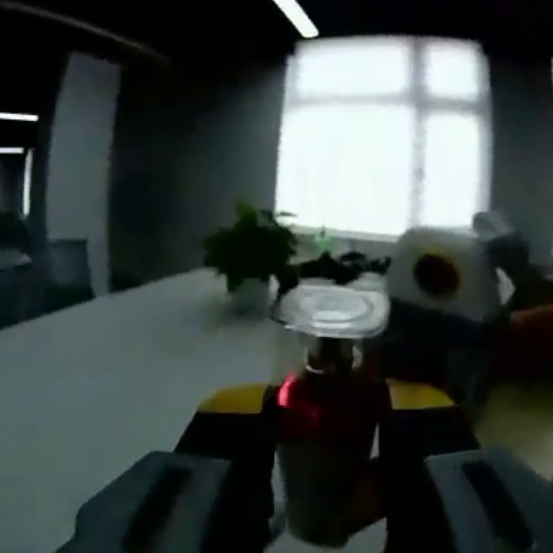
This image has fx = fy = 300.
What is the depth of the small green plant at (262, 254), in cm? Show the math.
Real span ≈ 25.0 cm
Endpoints: (229, 226), (282, 272)
Span in pixels = √((282 - 229)² + (272 - 226)²) = 70 px
Depth = focal length · real span / span in pixels = 300 · 25.0 / 70 = 107.1 cm
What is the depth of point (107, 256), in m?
2.463
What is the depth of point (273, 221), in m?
1.096
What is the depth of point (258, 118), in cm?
240.4
